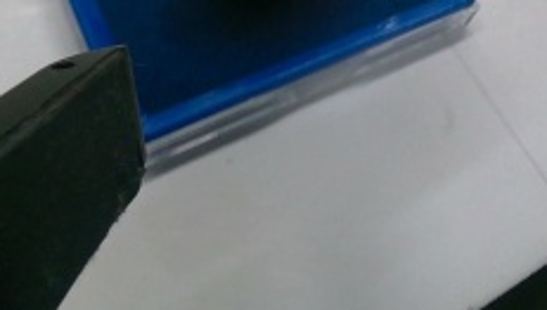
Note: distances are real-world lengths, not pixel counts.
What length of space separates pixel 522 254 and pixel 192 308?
0.355ft

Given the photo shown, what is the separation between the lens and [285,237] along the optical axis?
0.561 ft

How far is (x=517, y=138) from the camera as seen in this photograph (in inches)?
7.08

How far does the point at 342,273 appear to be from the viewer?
0.547 ft

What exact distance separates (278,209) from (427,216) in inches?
1.99

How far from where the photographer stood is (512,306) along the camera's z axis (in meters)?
0.18

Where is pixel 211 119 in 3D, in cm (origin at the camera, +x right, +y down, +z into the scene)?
(-1.9, -1.2, 17.0)

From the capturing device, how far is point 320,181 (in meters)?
0.18

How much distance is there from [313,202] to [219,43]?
63mm

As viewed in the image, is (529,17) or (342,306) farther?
(529,17)

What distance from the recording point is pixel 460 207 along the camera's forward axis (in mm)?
173

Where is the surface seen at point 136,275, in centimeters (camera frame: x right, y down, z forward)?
(-4.1, 3.6, 16.8)

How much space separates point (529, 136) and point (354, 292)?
3.42 inches

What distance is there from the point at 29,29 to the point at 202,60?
68 millimetres

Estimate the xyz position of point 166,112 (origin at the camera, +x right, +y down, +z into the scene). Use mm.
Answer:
(-33, -14, 169)

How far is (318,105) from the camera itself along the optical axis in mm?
185

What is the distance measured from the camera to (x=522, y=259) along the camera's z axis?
166 mm

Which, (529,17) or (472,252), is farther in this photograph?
(529,17)

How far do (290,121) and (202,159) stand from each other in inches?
1.28

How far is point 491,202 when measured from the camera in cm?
17.3
